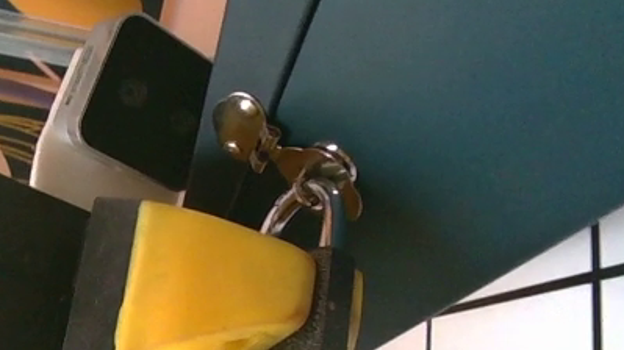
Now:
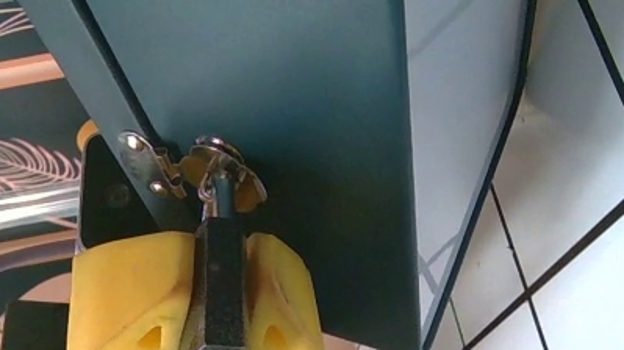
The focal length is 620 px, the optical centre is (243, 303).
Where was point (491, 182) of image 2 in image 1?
hidden
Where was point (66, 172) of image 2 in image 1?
out of view
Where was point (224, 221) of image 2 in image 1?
moved
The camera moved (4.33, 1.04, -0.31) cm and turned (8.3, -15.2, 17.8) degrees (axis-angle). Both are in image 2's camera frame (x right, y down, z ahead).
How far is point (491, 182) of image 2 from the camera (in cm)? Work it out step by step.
In image 1: hidden, so can't triangulate
Depth by eye: about 27.5 cm
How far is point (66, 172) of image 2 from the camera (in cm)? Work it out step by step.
In image 1: out of view, so can't triangulate
Depth by eye: about 89.7 cm
